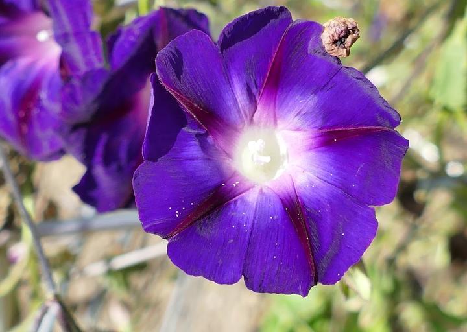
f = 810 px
Input: How far off is the dried seed pod from whoever took this picture? (Unit: centimetres) Round it. Write numbers in words.
Output: Fifteen centimetres.
